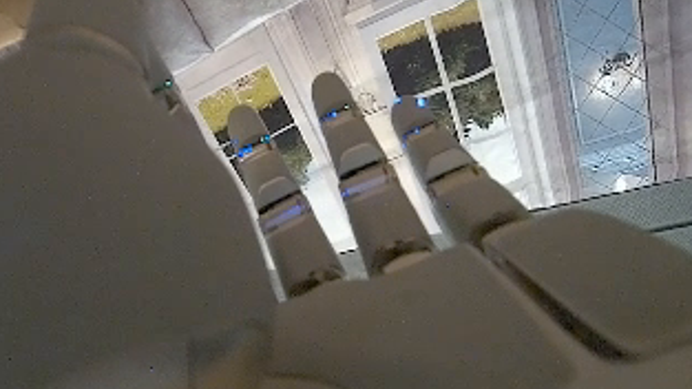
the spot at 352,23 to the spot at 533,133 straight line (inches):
15
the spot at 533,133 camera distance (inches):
38
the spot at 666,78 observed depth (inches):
37
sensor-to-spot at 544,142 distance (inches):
39
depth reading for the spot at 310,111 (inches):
37
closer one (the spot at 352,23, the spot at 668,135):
spot at 352,23
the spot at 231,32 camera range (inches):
32
